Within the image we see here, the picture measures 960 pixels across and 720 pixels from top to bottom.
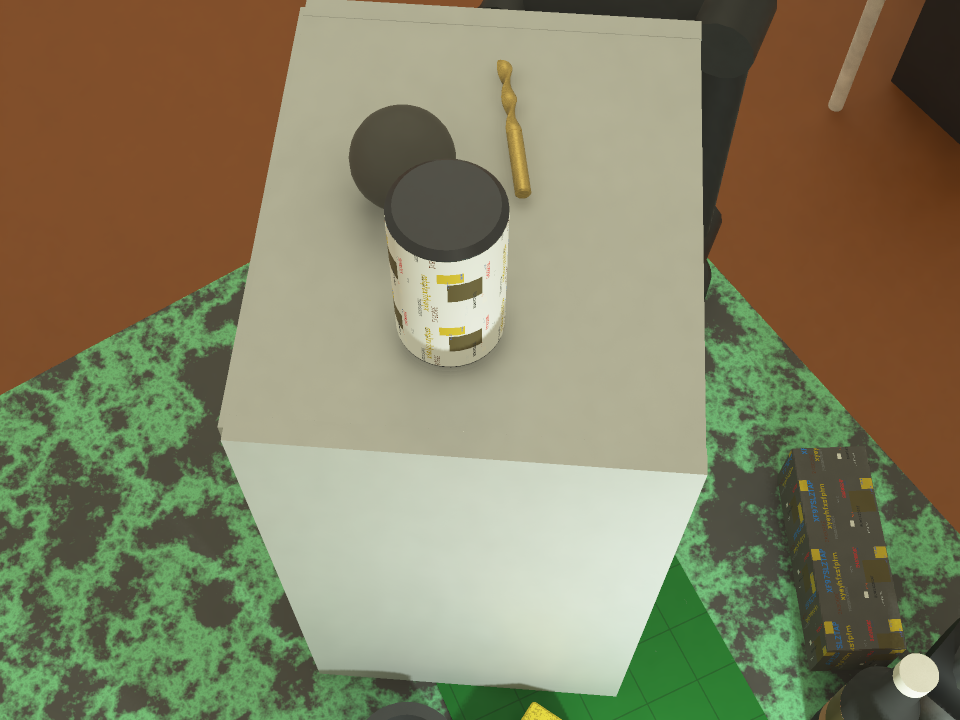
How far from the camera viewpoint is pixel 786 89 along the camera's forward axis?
2385 millimetres

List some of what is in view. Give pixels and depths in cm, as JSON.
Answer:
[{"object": "can", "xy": [448, 260], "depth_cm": 63.3}]

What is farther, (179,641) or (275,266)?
(179,641)

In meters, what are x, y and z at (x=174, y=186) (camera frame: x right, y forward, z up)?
(-0.561, 2.269, 0.318)

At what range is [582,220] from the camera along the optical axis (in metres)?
0.789

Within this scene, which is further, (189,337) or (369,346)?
(189,337)

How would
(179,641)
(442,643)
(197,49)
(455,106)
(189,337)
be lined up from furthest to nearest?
(197,49) → (189,337) → (179,641) → (442,643) → (455,106)

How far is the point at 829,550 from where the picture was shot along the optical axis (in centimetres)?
115.8

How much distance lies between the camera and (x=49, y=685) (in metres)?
1.165

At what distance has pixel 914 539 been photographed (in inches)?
48.74

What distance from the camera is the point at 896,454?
2.014 m

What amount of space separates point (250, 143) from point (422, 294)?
1.738 metres

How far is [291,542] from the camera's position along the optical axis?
2.809ft

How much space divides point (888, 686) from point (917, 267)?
4.491 ft

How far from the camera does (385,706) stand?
1.109 m

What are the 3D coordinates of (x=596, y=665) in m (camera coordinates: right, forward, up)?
(0.101, 1.071, -0.265)

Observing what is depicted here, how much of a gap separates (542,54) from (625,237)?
160 mm

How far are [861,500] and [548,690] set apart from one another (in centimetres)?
34.9
